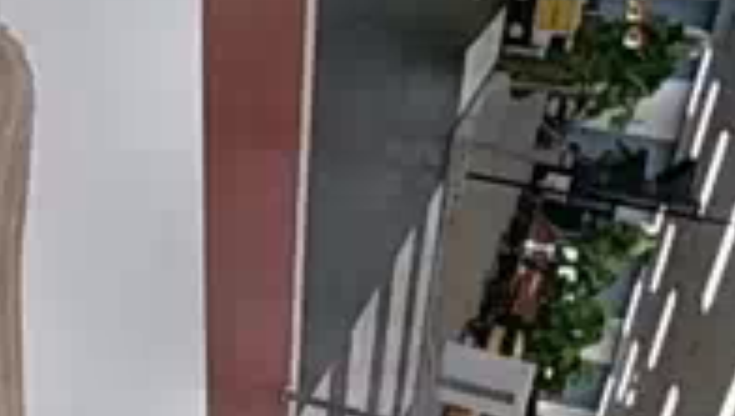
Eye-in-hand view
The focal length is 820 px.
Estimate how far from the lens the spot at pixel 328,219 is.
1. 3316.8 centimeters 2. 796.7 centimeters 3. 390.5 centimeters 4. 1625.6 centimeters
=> 3
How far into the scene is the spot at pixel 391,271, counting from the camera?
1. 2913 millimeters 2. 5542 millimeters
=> 2
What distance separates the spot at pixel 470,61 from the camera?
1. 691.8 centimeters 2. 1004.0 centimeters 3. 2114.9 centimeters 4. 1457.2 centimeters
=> 1
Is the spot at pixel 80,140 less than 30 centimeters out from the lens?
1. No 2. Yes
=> 1
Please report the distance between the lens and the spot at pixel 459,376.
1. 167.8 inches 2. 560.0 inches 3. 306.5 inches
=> 3
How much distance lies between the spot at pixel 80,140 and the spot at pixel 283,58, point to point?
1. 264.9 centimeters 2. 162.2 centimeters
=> 1
